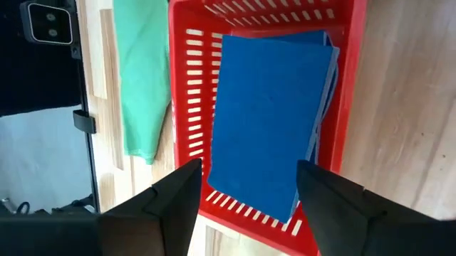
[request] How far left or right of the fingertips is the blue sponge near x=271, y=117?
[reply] Approximately 0.014 m to the right.
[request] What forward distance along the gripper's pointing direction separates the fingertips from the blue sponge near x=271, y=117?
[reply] 0.032 m from the fingertips.
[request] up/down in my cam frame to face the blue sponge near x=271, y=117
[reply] Up, in its own frame.
